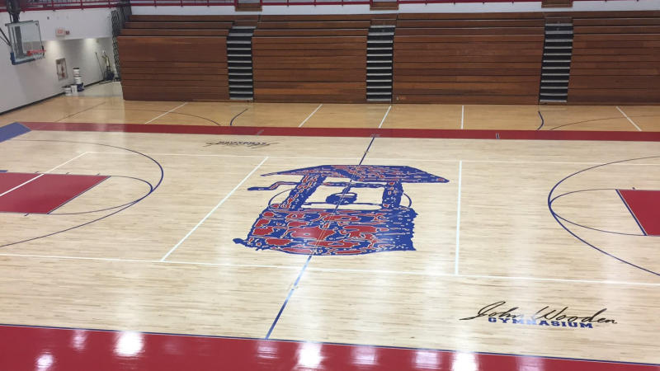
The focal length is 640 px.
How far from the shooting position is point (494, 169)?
36.0 ft

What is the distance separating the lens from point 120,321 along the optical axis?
6.22 meters

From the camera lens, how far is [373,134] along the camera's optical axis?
13.7 m

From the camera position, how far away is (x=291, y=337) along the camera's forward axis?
19.2 feet

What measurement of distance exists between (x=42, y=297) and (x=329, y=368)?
3325 mm

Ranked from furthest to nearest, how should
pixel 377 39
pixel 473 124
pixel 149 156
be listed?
1. pixel 377 39
2. pixel 473 124
3. pixel 149 156

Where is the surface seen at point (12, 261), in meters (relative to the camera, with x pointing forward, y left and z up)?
(7.62, 3.77, -0.91)

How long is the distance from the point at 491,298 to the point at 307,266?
2.08 meters

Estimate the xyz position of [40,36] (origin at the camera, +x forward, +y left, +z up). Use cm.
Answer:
(1636, 738, 380)

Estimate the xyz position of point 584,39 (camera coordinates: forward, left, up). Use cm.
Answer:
(1588, -630, 363)

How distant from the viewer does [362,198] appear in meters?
9.70

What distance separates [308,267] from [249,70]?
36.1 ft

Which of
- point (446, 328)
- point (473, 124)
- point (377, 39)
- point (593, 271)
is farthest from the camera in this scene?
point (377, 39)

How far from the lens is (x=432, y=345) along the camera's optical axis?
18.7 feet

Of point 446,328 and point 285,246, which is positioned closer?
point 446,328

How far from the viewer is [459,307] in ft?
20.8

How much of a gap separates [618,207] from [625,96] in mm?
8060

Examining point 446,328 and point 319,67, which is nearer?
point 446,328

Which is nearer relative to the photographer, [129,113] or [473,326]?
[473,326]

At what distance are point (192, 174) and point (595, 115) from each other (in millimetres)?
9479

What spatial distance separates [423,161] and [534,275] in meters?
4.88

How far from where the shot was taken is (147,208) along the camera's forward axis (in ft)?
30.6

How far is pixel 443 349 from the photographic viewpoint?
5637 mm
